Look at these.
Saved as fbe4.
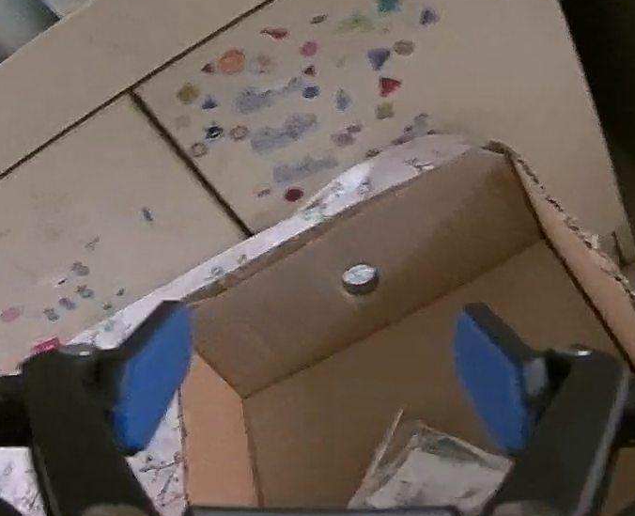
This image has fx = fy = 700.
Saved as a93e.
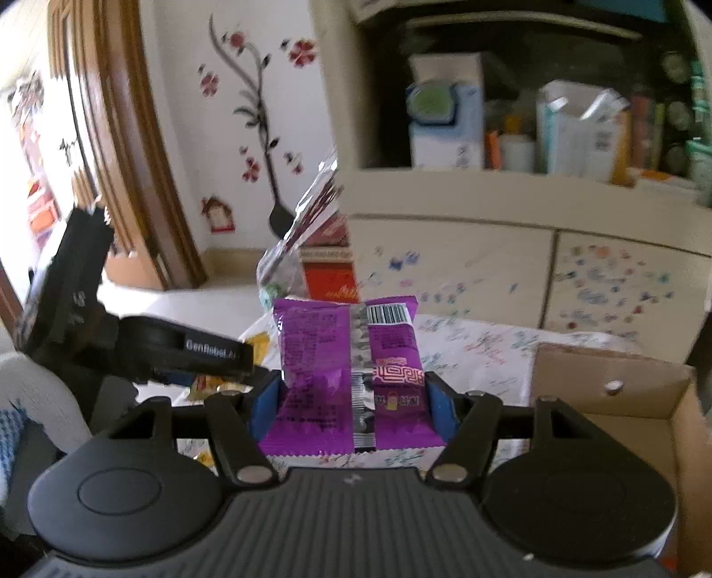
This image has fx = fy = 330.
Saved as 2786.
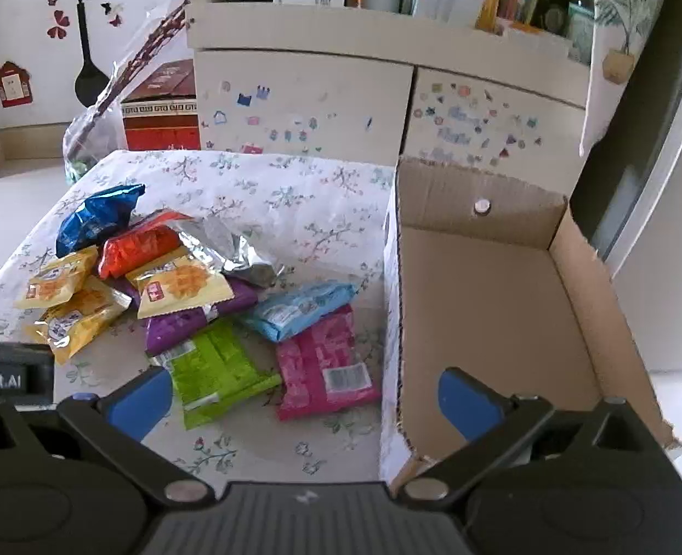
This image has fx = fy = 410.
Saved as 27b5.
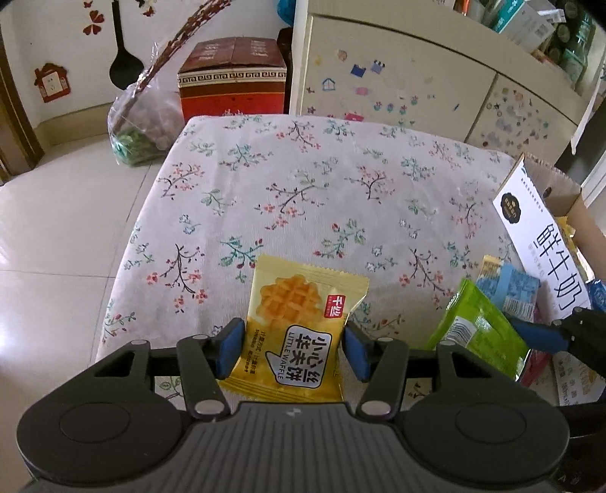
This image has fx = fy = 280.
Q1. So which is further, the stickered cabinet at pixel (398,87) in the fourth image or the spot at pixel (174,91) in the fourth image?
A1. The spot at pixel (174,91) in the fourth image.

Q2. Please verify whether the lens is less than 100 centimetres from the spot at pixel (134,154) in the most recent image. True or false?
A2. True.

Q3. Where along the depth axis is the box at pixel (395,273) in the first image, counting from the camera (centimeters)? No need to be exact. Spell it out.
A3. Thirty-six centimetres.

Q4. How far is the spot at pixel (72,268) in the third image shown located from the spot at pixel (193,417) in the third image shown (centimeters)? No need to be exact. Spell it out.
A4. Twenty centimetres.

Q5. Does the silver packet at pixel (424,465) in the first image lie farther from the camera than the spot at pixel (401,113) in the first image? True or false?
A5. False.

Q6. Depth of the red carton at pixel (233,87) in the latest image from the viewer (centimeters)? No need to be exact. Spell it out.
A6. Forty-six centimetres.

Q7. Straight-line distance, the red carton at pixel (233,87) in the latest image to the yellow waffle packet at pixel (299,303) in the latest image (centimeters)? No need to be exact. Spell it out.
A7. Forty-nine centimetres.

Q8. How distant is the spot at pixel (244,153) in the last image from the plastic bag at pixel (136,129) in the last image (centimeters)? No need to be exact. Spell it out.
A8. Fifty-four centimetres.

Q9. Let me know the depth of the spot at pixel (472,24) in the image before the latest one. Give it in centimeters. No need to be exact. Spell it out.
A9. Thirty-nine centimetres.

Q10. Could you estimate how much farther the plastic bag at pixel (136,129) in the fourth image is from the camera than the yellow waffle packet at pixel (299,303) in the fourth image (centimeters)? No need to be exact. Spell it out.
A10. Forty-six centimetres.

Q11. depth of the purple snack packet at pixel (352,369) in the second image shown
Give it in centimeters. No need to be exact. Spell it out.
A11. Thirteen centimetres.

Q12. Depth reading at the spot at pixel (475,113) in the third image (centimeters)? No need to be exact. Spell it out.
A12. Forty-six centimetres.

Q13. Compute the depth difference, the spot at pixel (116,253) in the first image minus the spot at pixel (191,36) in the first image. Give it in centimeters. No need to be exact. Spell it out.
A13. Nine centimetres.

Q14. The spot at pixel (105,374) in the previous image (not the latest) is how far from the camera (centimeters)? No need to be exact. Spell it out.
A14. Twenty-seven centimetres.

